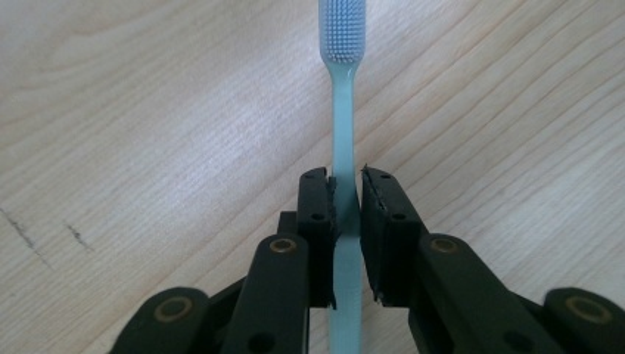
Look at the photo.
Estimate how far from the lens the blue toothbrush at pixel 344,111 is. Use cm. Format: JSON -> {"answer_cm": 9.6}
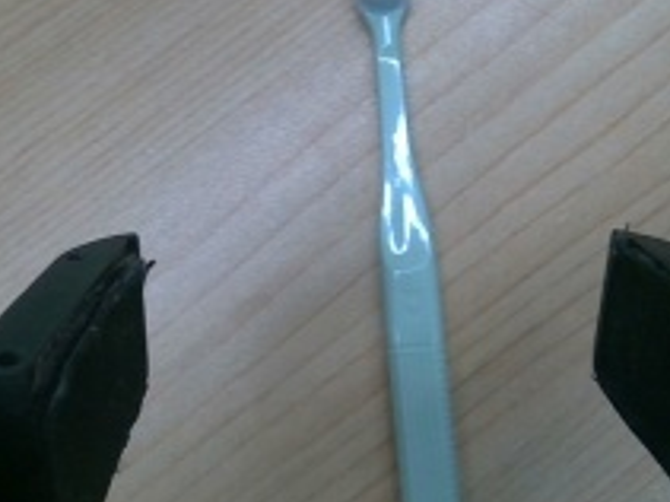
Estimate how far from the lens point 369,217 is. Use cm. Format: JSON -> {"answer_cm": 16.1}
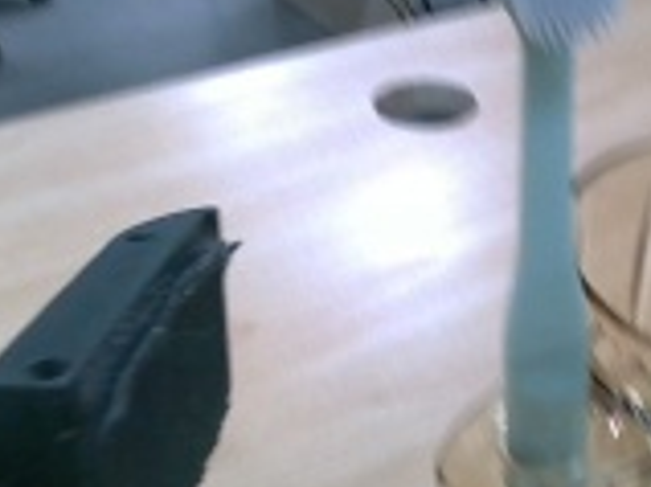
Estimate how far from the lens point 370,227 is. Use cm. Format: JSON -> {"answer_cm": 34.0}
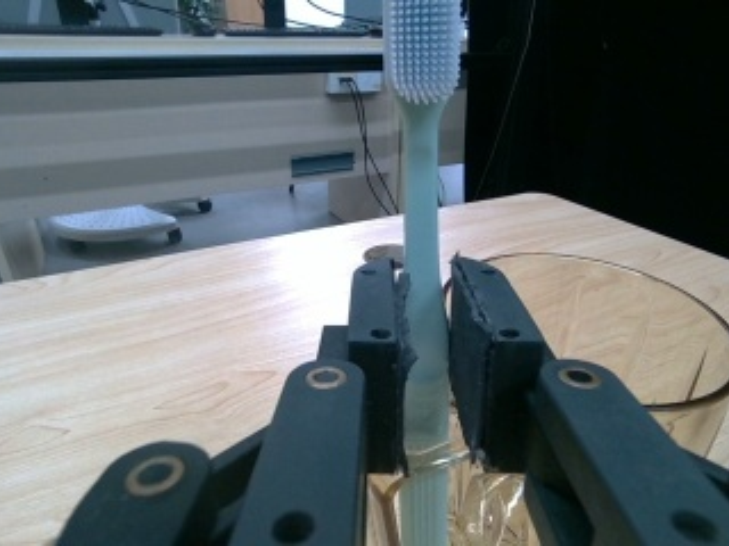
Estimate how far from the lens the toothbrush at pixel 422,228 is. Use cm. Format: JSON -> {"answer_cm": 9.6}
